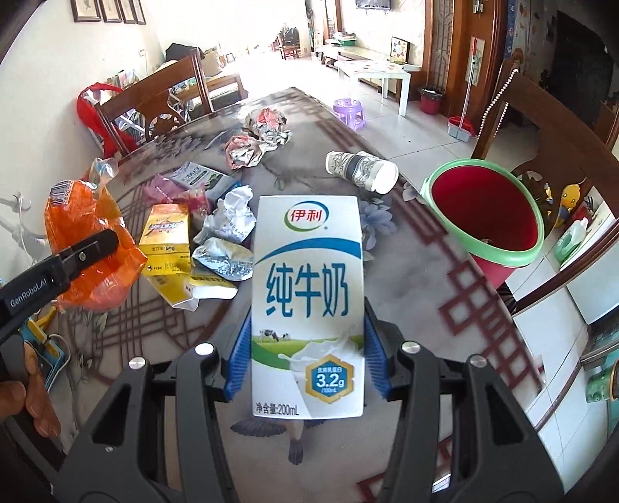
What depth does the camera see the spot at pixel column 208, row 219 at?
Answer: approximately 27.3 centimeters
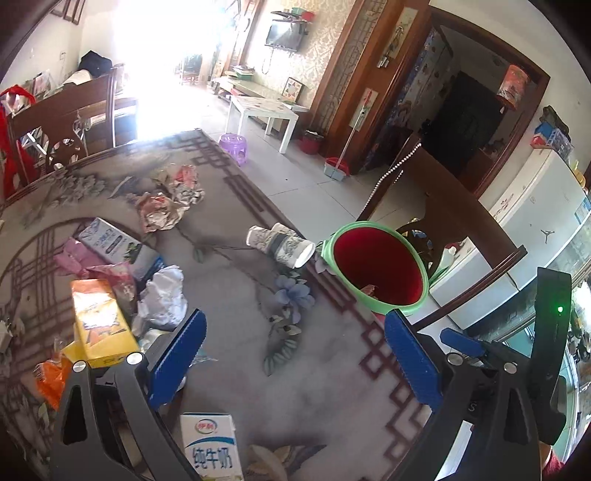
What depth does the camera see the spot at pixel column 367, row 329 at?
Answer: approximately 31.7 centimeters
